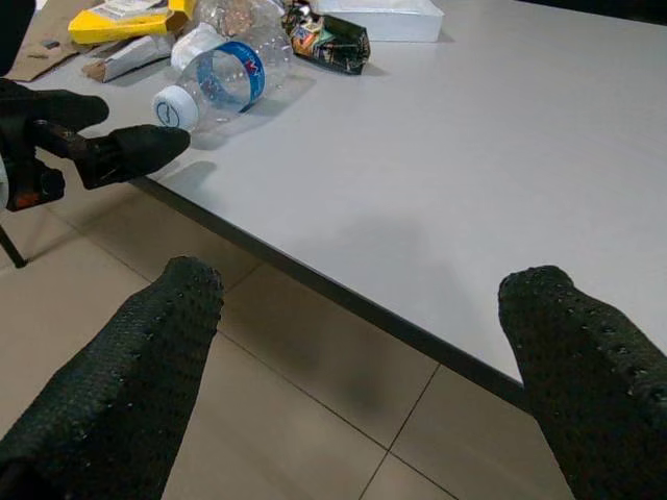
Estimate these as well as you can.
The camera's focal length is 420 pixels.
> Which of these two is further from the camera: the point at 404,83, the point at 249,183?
point at 404,83
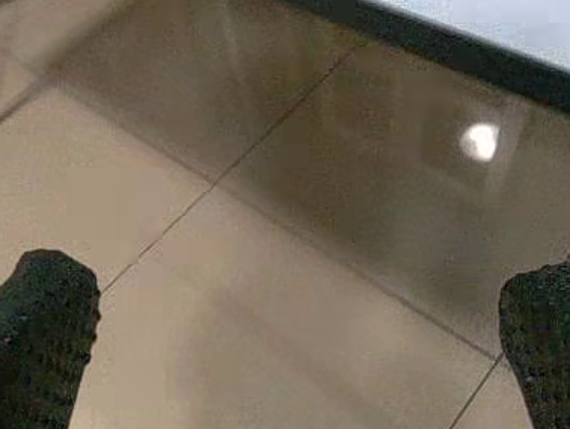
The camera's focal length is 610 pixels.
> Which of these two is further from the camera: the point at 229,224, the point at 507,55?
point at 229,224
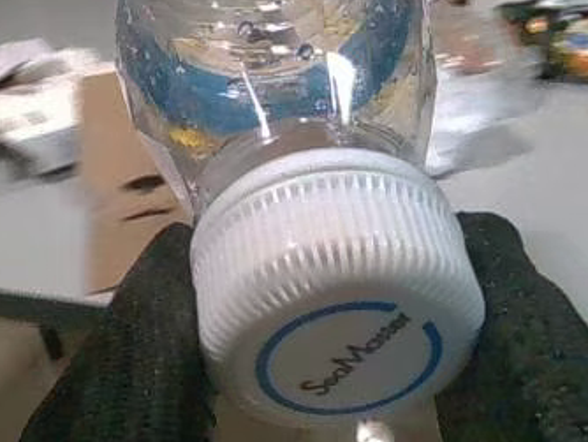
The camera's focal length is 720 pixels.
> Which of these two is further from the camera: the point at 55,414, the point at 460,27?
point at 460,27
